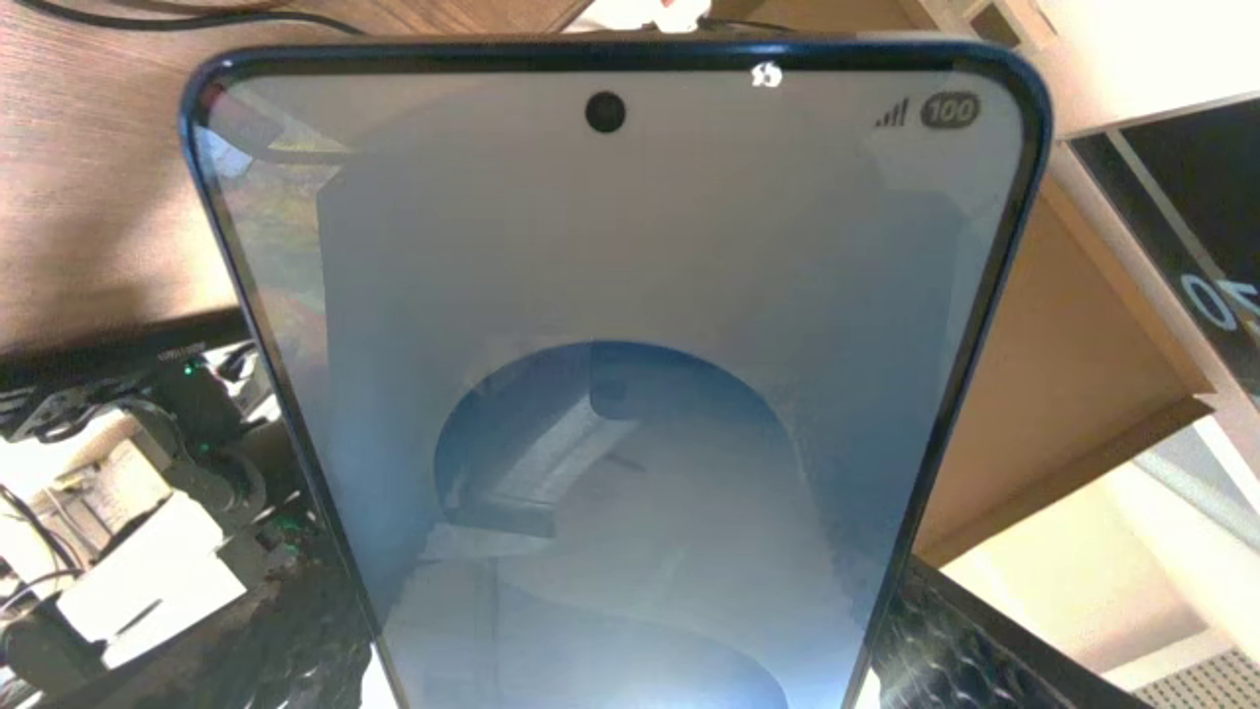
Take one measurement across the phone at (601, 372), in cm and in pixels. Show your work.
True size ≈ 7.6 cm
Opposite edges: (268, 372), (969, 372)
Apparent size = 969 − 268 = 701 px
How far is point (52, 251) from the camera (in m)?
0.337
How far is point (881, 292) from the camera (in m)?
0.064
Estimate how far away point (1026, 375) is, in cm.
87.3
